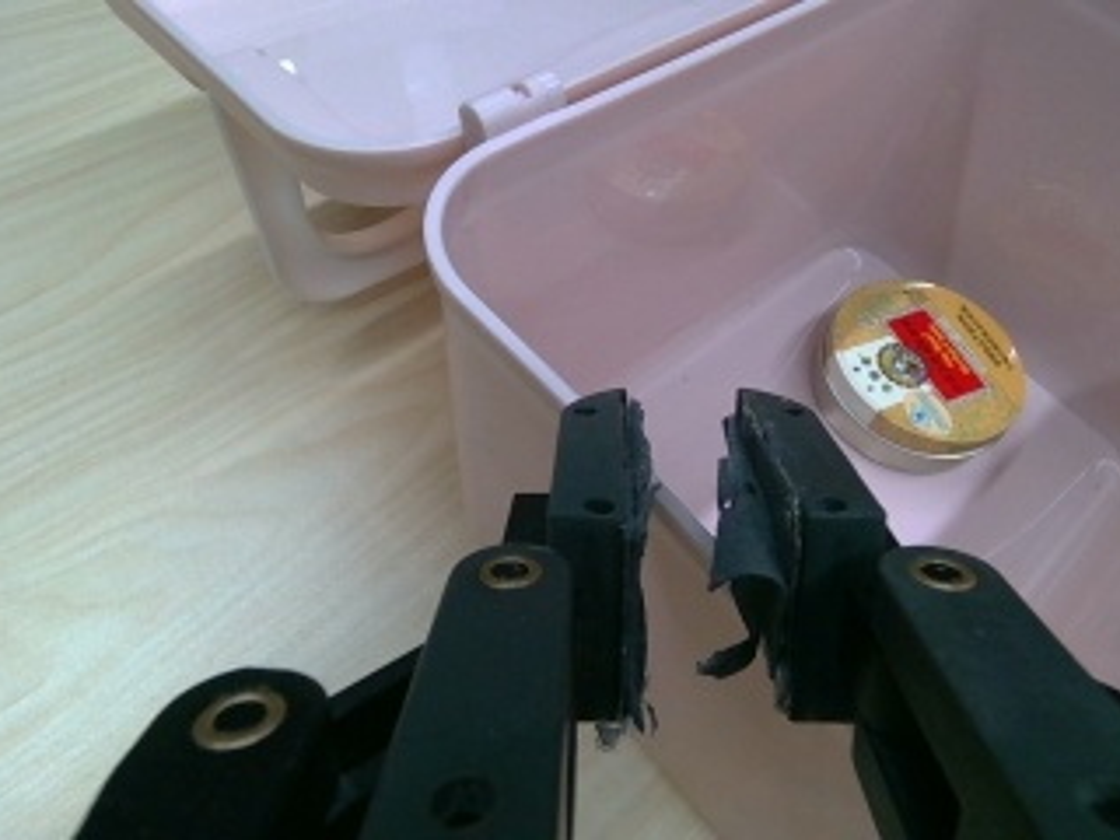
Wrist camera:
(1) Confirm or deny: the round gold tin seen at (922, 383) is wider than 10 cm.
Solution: Nope.
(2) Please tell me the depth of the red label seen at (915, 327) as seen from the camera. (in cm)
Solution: About 26.8 cm.
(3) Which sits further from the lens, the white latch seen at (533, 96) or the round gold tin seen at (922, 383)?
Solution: The round gold tin.
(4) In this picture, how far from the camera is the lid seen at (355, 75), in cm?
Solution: About 19.7 cm.
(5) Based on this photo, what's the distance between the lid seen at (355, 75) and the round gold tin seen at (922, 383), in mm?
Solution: About 196 mm.
